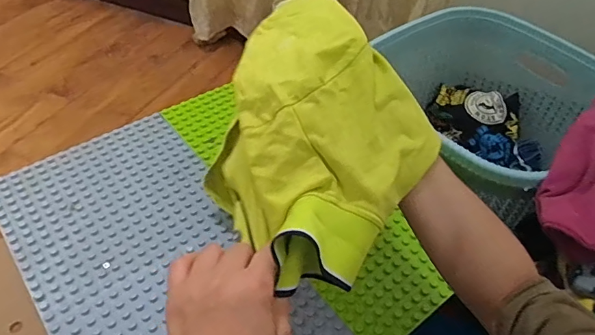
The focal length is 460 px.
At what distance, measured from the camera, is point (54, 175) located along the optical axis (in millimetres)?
676

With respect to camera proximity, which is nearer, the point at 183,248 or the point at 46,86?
the point at 183,248

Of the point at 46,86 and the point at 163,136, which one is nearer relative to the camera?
the point at 163,136

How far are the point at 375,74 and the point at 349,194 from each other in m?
0.12

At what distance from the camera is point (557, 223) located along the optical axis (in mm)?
550

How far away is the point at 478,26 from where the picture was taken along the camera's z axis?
3.032 ft

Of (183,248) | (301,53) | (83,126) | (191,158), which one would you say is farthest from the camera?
(83,126)

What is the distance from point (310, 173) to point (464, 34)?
73.5 cm

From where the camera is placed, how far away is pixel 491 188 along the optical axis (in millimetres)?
658

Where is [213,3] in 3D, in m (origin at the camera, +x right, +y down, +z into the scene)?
(-0.234, -0.460, 1.319)

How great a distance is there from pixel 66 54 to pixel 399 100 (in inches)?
48.10

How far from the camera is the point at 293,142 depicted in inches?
14.71

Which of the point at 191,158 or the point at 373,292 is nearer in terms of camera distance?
the point at 373,292

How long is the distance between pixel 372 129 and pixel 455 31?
684 millimetres

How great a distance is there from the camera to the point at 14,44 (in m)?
1.38

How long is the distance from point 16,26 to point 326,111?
140.7 cm

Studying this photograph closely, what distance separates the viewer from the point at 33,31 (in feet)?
4.65

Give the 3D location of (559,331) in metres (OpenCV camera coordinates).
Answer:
(0.205, 0.128, 0.344)

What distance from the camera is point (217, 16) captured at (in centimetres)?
134.9

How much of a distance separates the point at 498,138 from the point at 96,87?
99.3 centimetres

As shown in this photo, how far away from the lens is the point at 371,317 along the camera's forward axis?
531 mm

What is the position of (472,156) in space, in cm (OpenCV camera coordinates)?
(24.2, -1.5, 61.9)

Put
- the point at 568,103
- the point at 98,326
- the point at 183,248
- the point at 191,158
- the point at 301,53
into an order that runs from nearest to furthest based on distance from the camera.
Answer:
the point at 301,53
the point at 98,326
the point at 183,248
the point at 191,158
the point at 568,103
